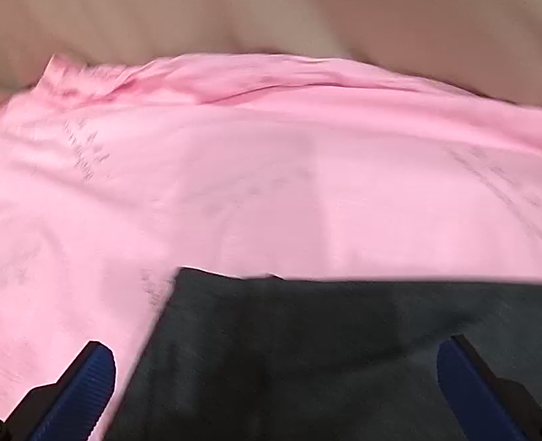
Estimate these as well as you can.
(1) Would you say point (x=176, y=90) sits under 0.7 meters away from the camera?
Solution: yes
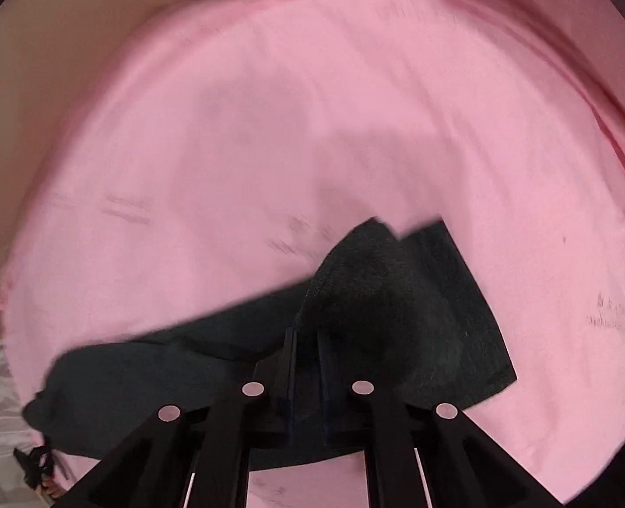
(2) Would you say point (x=282, y=225) sits under 0.3 meters away from the camera?
Solution: yes
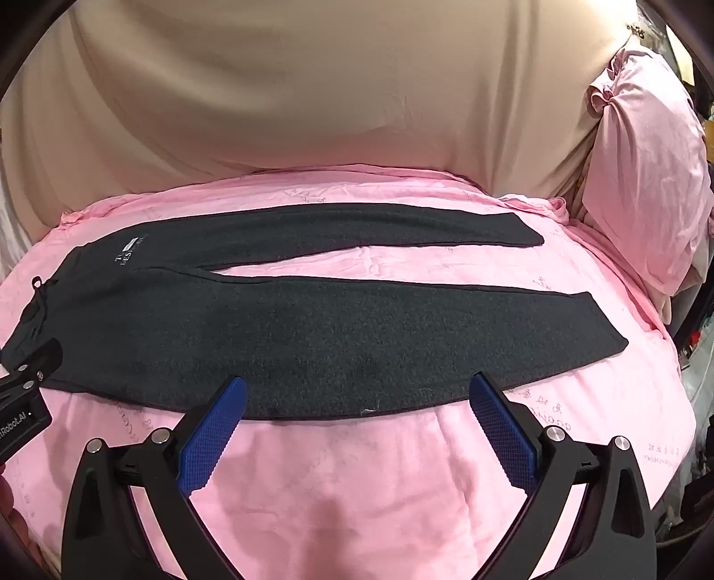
(3) Would you say point (x=591, y=358) sits under 0.1 meters away from the camera?
Solution: no
